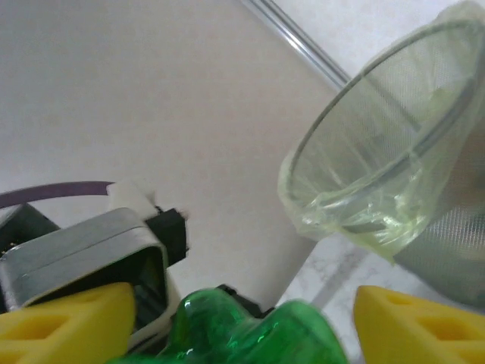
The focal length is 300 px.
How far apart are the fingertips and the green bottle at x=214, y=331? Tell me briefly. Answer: From the end effector fingertips to the green bottle at x=214, y=331 it is 3.8 cm.
